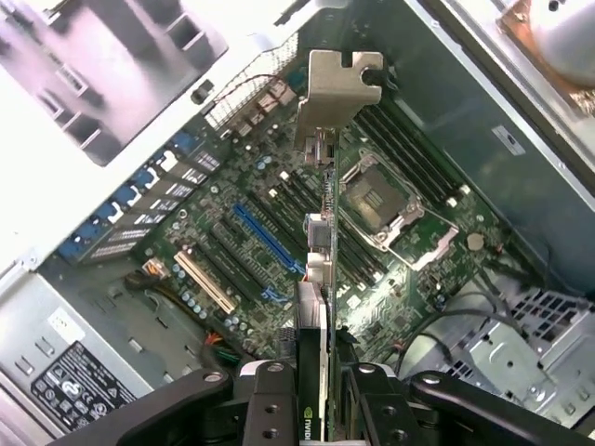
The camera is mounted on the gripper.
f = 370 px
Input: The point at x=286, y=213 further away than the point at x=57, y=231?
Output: yes
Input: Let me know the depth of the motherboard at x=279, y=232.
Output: 40.6 cm
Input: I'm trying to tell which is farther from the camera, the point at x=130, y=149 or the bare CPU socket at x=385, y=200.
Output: the bare CPU socket at x=385, y=200
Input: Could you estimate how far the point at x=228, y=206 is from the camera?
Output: 40.6 cm
